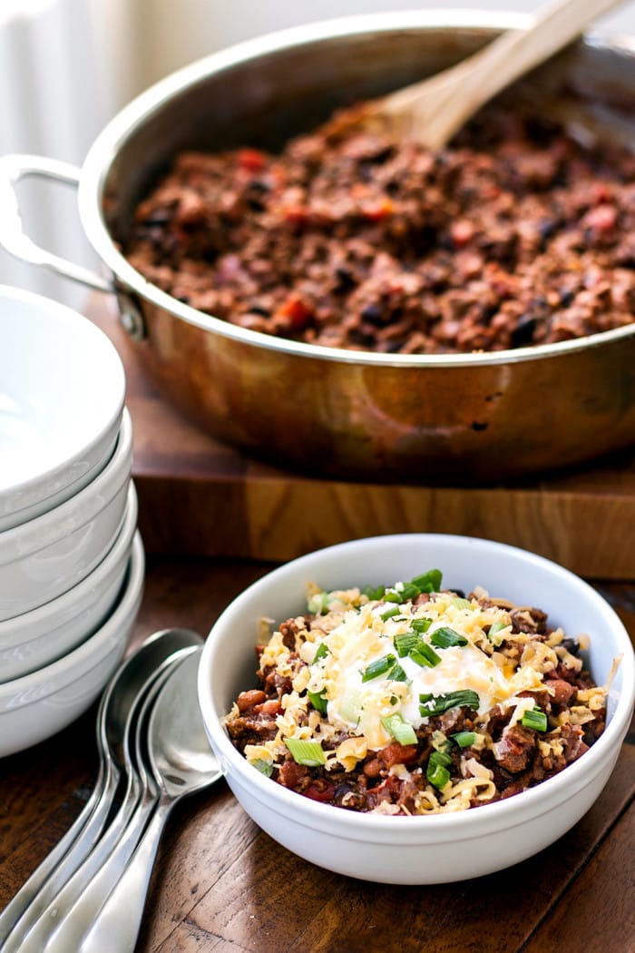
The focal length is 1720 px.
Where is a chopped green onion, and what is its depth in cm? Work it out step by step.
Location: (447, 702)
Endpoints: (419, 706), (478, 697)
Size in the image = √((478 − 419)² + (706 − 697)²) = 60 px
Physical size ≈ 1.9 cm
Distance from the camera = focal length × physical size ÷ size in the image = 1720 × 1.9 ÷ 60 = 54.5 cm
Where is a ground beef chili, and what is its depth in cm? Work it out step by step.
Location: (378, 693)
Endpoints: (232, 708), (603, 693)
Size in the image = √((603 − 232)² + (708 − 693)²) = 371 px
Physical size ≈ 12.2 cm
Distance from the camera = focal length × physical size ÷ size in the image = 1720 × 12.2 ÷ 371 = 56.6 cm
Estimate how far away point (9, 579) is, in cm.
55.0
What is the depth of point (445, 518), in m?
0.70
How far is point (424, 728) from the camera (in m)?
0.56
